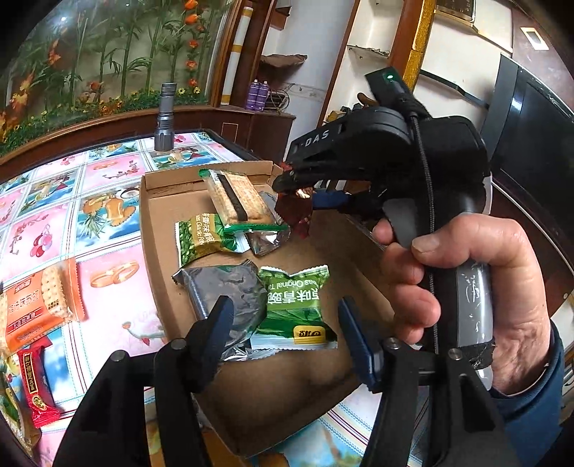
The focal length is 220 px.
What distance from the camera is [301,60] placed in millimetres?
1220

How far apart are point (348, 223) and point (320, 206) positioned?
2.02 inches

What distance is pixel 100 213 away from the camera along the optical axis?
207 mm

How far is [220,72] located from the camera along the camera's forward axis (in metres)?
1.011

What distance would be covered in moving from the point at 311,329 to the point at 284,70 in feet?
5.992

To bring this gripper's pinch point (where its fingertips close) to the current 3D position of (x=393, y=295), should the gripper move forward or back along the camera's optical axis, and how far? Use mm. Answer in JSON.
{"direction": "back", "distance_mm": 23}

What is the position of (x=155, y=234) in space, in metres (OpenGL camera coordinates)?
(-0.139, 0.008, -0.206)

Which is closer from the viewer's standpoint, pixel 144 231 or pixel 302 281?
pixel 302 281

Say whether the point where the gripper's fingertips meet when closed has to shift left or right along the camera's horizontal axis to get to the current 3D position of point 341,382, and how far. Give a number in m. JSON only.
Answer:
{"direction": "right", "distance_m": 0.041}

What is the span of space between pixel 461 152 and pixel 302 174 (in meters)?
0.118

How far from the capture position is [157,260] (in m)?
0.177

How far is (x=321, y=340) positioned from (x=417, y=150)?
0.113m

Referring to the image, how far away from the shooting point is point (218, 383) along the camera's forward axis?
4.65 inches

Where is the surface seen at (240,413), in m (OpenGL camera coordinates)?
(-0.029, -0.108, -0.105)

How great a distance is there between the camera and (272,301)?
5.38 inches

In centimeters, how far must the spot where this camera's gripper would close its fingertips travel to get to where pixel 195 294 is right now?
6.2

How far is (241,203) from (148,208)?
13.1 centimetres

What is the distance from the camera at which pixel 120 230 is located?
198 mm

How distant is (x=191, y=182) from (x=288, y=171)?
0.525 ft

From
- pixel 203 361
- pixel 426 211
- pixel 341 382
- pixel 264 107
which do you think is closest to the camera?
pixel 203 361

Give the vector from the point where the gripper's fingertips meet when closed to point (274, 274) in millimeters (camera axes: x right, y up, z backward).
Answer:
(-8, 12, -18)

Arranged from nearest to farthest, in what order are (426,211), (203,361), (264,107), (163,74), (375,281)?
(203,361), (426,211), (375,281), (163,74), (264,107)

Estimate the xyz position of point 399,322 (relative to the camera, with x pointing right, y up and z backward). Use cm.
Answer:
(6.3, -4.5, -10.5)

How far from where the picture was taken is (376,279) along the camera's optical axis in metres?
0.222

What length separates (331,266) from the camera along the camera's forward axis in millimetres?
234

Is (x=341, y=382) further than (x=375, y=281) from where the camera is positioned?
No

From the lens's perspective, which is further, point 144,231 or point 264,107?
point 264,107
